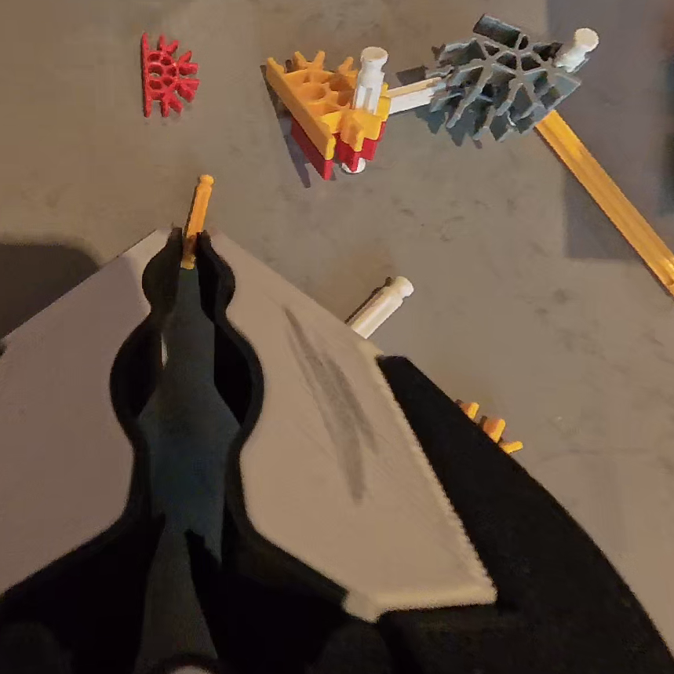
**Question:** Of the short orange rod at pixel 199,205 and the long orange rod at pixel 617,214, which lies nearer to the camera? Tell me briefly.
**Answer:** That would be the short orange rod.

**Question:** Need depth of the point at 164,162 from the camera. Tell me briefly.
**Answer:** I'd estimate 15.4 centimeters.

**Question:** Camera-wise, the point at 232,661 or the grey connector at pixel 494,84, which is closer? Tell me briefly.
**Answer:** It's the point at 232,661.

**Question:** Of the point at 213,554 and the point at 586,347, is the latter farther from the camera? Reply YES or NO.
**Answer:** YES

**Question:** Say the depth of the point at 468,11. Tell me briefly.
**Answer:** The camera is 19.9 centimeters from the point at 468,11.

